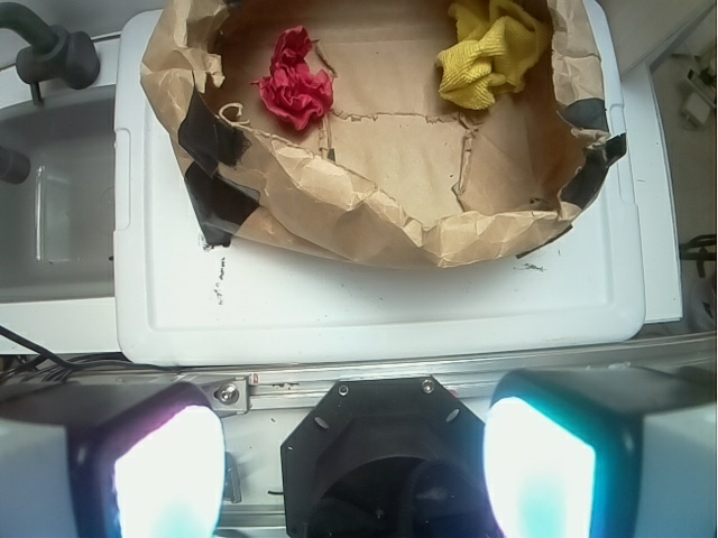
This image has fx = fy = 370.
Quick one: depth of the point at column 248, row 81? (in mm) 282
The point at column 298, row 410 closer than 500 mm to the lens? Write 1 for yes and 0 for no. 1
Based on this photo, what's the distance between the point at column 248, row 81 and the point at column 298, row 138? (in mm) 61
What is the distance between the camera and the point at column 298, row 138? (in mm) 282
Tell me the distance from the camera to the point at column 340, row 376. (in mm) 278
